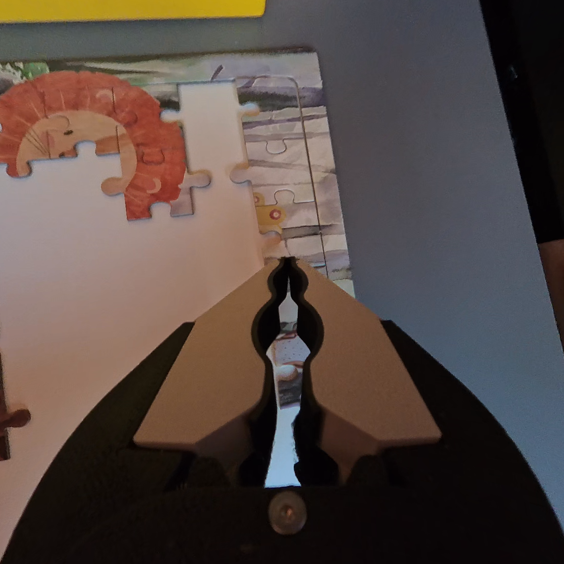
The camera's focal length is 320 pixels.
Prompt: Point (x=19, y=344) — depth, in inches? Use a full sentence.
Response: Point (x=19, y=344) is at a depth of 6.0 in.

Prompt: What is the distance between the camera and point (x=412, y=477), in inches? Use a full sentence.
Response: Looking through the camera, point (x=412, y=477) is about 2.2 in away.

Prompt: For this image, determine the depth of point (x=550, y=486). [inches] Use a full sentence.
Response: Point (x=550, y=486) has a depth from the camera of 6.4 in.

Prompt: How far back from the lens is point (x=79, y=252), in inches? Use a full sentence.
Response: The estimated depth of point (x=79, y=252) from the camera is 6.2 in.

